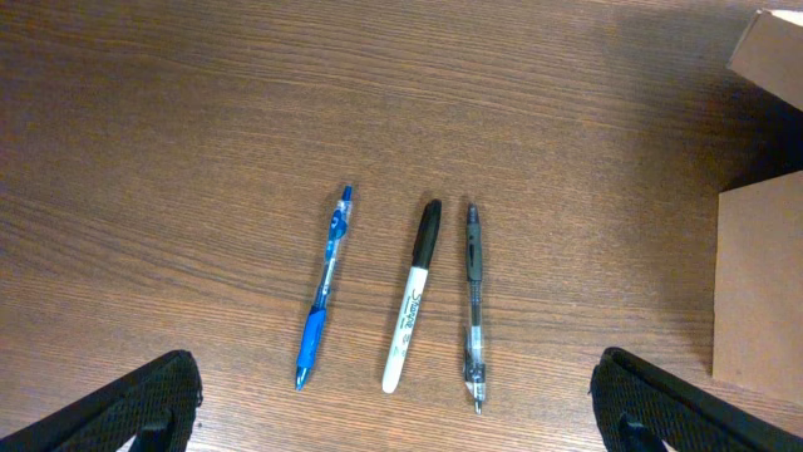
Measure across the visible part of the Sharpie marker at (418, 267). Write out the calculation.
Real size: about 13.5 cm
Endpoints: (389, 391), (435, 200)
Apparent size = sqrt((435 - 389)^2 + (391 - 200)^2) = 196 px
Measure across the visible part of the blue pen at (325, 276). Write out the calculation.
Real size: about 14.4 cm
Endpoints: (298, 390), (348, 186)
Apparent size = sqrt((348 - 298)^2 + (390 - 186)^2) = 210 px
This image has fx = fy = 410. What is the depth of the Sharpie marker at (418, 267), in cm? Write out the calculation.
Distance from the camera = focal length * real size / apparent size = 410 * 13.5 / 196 = 28.2 cm
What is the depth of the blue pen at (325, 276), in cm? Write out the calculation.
Distance from the camera = focal length * real size / apparent size = 410 * 14.4 / 210 = 28.1 cm
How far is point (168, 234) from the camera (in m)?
0.296
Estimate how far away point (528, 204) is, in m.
0.300
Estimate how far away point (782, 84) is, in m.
0.256
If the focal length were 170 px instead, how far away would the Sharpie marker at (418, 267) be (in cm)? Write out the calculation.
Distance from the camera = focal length * real size / apparent size = 170 * 13.5 / 196 = 11.7 cm
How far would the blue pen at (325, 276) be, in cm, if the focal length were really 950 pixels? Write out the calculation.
Distance from the camera = focal length * real size / apparent size = 950 * 14.4 / 210 = 65.1 cm
